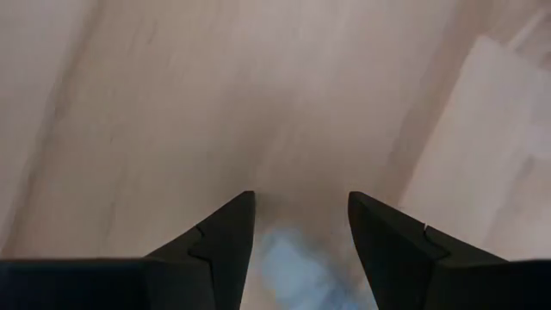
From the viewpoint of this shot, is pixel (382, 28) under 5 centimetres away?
No

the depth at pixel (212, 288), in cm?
6.2 centimetres

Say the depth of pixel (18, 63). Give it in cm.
8.9 centimetres

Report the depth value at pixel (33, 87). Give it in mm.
90 millimetres

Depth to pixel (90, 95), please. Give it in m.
0.092 metres

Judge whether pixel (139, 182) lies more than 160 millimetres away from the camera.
No

